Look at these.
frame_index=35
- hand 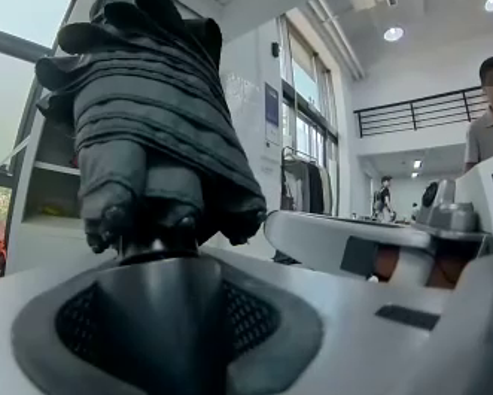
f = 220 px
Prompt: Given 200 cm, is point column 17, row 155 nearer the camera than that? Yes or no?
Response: yes

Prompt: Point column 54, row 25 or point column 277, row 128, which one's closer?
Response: Point column 54, row 25.

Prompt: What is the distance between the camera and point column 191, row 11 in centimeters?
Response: Roughly 148.4 cm.

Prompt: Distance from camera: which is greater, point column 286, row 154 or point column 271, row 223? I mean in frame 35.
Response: Looks like point column 286, row 154.

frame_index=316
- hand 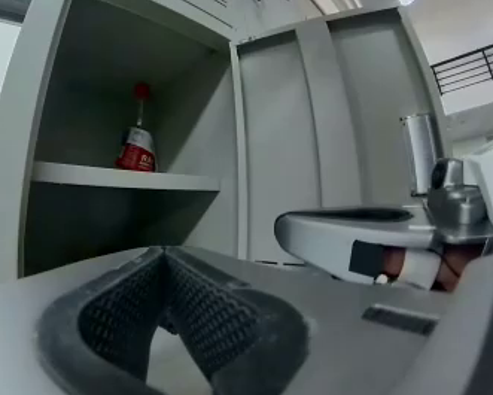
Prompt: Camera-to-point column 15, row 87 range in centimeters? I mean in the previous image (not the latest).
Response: Point column 15, row 87 sits about 76.5 cm away.

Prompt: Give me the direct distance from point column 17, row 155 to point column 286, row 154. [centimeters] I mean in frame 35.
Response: Estimated: 296.7 cm.

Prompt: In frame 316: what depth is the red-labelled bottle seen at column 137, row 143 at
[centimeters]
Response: Close to 39.7 cm.

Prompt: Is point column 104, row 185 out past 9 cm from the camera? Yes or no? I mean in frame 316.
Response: yes

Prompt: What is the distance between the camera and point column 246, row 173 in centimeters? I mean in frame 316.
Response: Somewhere near 30.0 cm.

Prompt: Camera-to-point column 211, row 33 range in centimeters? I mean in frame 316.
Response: Approximately 27.1 cm.

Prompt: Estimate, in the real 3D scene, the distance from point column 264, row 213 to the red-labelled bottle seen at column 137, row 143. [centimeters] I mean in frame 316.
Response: It comes to 27.8 cm.

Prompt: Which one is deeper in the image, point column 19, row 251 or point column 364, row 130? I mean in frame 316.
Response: Point column 364, row 130, it's more distant.

